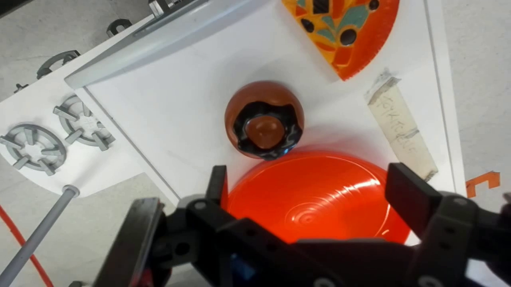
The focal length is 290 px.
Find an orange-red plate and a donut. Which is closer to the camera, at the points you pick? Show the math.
Orange-red plate: at (315, 195), depth: about 27.8 cm
Donut: at (264, 129), depth: about 20.5 cm
Comparison: 20.5 < 27.8
Closer: donut
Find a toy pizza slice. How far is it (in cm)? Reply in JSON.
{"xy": [351, 36], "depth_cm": 18.5}
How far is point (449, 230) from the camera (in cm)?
9.1
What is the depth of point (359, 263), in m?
0.09
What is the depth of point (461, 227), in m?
0.09
